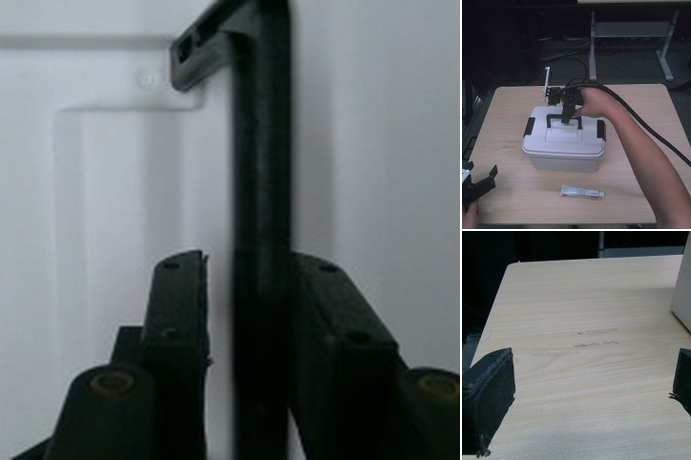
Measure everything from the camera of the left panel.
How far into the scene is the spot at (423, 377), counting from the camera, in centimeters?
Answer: It's 7.3 cm away.
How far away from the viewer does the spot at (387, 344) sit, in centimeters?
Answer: Somewhere near 7.6 cm.
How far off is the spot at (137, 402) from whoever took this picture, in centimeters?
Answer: The depth is 6.5 cm.
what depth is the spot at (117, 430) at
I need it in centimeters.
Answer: 6.0 cm.
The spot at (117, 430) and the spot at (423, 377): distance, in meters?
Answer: I get 0.040 m.
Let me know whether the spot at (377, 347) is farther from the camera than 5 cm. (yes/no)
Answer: Yes.
